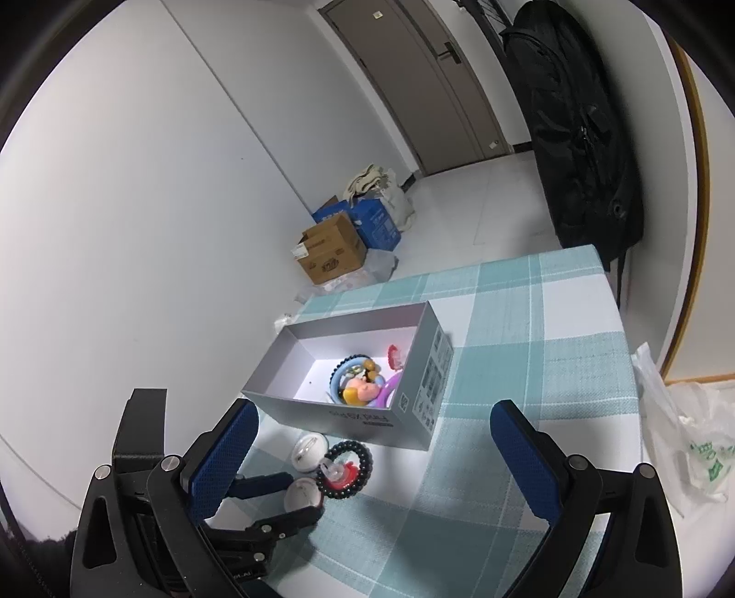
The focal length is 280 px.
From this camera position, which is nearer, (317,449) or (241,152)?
(317,449)

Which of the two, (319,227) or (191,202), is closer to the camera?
(191,202)

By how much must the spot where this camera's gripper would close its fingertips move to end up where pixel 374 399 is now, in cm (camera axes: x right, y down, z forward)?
(-0.2, 3.2, 11.1)

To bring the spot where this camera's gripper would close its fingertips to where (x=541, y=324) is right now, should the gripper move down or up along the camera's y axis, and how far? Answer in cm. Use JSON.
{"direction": "up", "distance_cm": 3.3}

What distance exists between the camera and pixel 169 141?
29.47 inches

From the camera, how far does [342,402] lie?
25.2 centimetres

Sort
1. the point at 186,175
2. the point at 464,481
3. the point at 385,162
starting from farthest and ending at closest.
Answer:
the point at 385,162 > the point at 186,175 > the point at 464,481

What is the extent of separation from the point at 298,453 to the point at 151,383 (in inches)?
34.71

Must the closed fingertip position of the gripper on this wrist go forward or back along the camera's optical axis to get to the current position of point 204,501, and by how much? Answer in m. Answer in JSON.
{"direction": "back", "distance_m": 0.072}

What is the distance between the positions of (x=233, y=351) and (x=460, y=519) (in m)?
1.094

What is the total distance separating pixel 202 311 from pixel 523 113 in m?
1.141

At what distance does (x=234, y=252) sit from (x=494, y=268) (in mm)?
1061

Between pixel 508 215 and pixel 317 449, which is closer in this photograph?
pixel 317 449

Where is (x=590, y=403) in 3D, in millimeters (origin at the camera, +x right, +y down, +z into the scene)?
(143, 56, 142)

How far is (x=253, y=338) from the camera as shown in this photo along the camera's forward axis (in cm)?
111.3

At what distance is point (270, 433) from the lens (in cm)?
28.2

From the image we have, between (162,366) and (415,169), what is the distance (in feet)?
8.038

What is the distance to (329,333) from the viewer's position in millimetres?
294

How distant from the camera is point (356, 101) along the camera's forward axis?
5.788ft

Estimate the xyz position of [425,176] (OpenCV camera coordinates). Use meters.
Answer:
(0.454, -1.313, 2.349)

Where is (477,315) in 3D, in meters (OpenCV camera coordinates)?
(0.099, -0.004, 0.264)

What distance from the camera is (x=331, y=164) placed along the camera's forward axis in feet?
5.029

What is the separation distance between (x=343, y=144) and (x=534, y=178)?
4.090ft

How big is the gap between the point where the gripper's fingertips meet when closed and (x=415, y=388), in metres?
0.058

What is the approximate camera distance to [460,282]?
1.045 ft

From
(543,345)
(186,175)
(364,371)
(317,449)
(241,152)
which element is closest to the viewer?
(543,345)

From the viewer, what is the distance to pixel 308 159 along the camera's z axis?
1.383 metres
